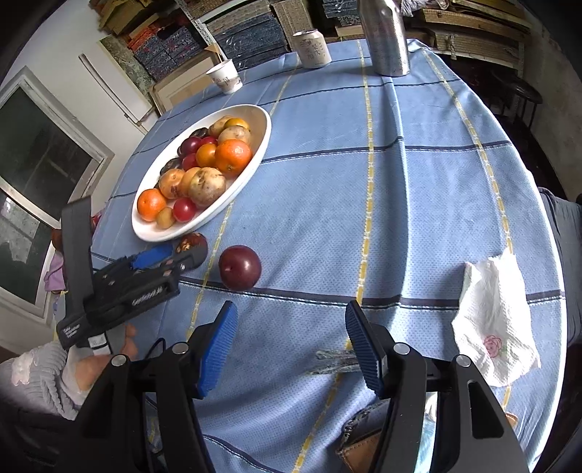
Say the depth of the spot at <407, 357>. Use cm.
Around 6.8 centimetres
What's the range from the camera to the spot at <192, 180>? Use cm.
Around 23.1 centimetres
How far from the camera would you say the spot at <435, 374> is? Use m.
Around 0.063 metres
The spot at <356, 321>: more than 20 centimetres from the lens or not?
No
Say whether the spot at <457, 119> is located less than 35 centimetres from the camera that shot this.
Yes
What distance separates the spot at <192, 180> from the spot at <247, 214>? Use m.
Around 0.078 metres
